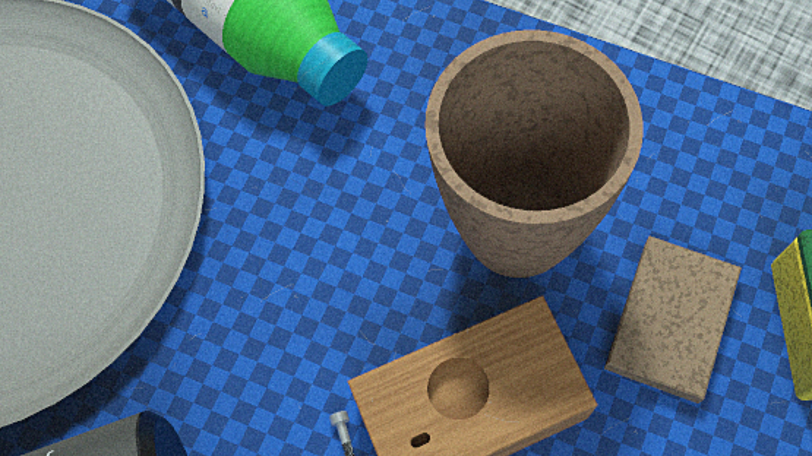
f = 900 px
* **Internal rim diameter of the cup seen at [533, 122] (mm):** 65 millimetres
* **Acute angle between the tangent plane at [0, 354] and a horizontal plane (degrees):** 0°
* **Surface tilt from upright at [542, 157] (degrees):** 11°
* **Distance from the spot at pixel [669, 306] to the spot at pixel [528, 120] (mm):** 96 millimetres
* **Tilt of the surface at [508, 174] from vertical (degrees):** 12°
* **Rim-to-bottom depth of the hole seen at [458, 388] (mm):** 9 millimetres
